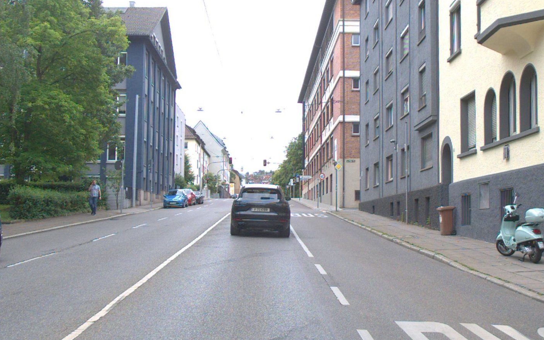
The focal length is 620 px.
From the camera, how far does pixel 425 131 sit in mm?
25083

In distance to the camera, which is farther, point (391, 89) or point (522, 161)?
point (391, 89)

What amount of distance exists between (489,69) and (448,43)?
14.3ft

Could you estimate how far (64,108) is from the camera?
30.0 m

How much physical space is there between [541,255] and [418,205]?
526 inches

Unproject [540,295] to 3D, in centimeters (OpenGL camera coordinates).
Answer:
(420, -186, -965)

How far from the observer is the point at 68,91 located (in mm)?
31866

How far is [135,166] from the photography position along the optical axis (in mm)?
49388

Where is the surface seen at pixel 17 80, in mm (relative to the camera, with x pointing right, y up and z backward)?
(-9468, 3169, -23290)

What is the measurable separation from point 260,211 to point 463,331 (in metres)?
12.8

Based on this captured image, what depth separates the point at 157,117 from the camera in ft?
203

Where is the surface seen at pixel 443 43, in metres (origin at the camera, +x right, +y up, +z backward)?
(6.29, 4.41, -22.87)

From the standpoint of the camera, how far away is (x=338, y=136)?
54.3 meters

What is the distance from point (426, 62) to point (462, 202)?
21.5 ft

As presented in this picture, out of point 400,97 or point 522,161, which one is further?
point 400,97

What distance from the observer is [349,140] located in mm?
53331

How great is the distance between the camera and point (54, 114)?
3317 centimetres

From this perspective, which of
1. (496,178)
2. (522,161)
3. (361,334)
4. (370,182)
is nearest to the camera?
(361,334)

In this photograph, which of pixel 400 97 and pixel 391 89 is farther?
pixel 391 89

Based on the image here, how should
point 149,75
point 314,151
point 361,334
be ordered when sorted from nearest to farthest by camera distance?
point 361,334
point 149,75
point 314,151

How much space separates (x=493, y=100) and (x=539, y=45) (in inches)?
142

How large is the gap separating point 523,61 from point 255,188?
8737 mm

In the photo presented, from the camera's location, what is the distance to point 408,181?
1058 inches
